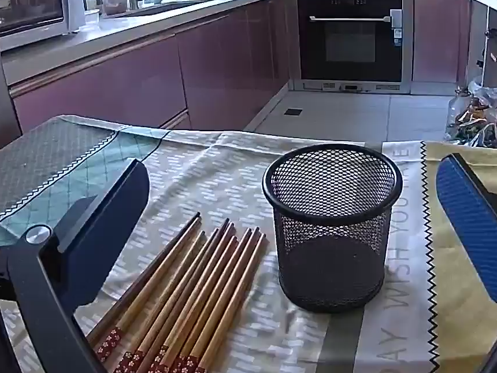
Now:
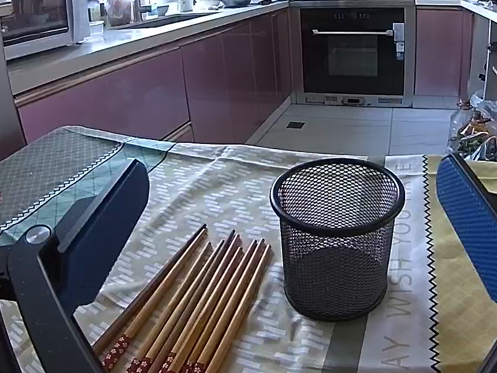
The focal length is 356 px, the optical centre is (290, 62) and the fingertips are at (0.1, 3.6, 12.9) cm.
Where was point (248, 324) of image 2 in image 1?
[242, 315]
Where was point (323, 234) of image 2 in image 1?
[318, 223]
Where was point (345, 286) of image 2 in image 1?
[341, 276]
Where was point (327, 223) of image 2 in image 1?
[322, 211]
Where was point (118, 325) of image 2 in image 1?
[110, 318]
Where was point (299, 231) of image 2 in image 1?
[293, 219]
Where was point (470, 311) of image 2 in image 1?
[469, 302]
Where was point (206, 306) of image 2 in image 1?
[199, 297]
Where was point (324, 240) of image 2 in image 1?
[319, 229]
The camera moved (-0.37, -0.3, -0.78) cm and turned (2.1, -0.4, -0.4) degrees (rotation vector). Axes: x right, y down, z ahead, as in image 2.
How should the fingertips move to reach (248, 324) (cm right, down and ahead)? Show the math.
Same point in image 1: (242, 315)
Lens distortion: too large to triangulate
Depth ~ 20.8 cm
Right of the camera ~ -3.1 cm
Down from the camera ~ 19.2 cm
From the fingertips = (right, down, depth) - fingertips = (-3.1, 19.2, 20.8) - (0.1, 3.6, 12.9) = (-3.2, 15.6, 7.9) cm
Between the fingers? no
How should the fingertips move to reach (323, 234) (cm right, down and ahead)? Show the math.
Same point in image 1: (318, 223)
Lens distortion: too large to triangulate
Depth ~ 18.5 cm
Right of the camera ~ 1.9 cm
Down from the camera ~ 9.8 cm
From the fingertips = (right, down, depth) - fingertips = (1.9, 9.8, 18.5) - (0.1, 3.6, 12.9) = (1.8, 6.2, 5.6) cm
Between the fingers? no
